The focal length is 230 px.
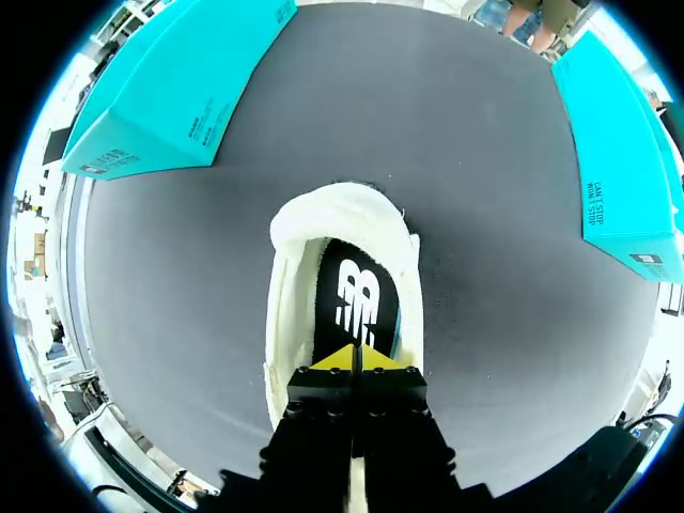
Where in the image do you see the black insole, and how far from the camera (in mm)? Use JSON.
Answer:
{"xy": [357, 295], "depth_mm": 140}

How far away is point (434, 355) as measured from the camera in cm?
18.0

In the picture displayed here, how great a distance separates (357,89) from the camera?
17.0 cm

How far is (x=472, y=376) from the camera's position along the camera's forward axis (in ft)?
0.587

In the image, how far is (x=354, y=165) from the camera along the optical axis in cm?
17.5

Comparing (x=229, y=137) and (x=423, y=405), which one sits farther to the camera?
(x=229, y=137)

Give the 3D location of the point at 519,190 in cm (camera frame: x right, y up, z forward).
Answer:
(15.5, 7.0, 16.8)

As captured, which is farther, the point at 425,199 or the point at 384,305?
the point at 425,199

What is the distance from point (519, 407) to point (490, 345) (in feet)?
0.403

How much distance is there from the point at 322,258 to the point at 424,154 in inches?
4.86

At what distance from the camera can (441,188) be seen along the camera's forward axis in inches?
6.77

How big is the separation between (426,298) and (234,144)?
23.4 centimetres

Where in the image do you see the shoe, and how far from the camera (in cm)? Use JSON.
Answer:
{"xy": [288, 311], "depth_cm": 10.6}

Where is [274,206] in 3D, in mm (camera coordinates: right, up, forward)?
(-73, 48, 180)

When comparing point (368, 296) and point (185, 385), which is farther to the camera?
point (185, 385)

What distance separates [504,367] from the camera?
177 millimetres

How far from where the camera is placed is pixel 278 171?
0.178 metres

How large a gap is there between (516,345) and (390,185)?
198 mm

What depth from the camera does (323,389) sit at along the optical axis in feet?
0.217
